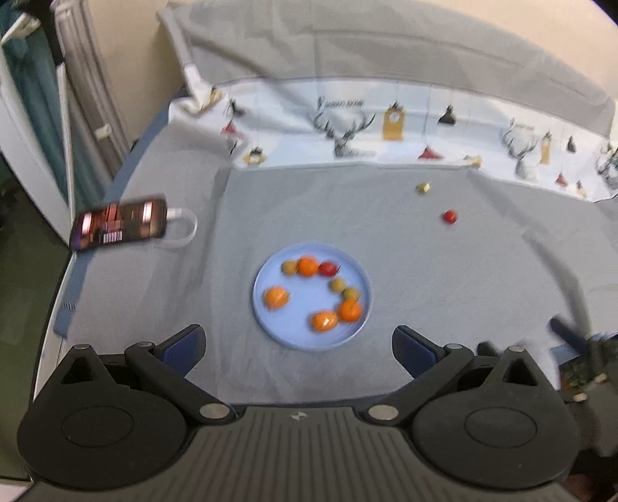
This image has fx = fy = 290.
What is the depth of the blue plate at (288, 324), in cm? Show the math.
Physical size ≈ 19.8 cm
Edges: (252, 296), (370, 296)
Size in pixels = 370 - 252 = 118 px
Distance from the camera = focal length * physical size / size in pixels = 290 * 19.8 / 118 = 48.7 cm
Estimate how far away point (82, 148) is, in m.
0.65
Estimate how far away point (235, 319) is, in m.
0.46
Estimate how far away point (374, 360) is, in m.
0.43
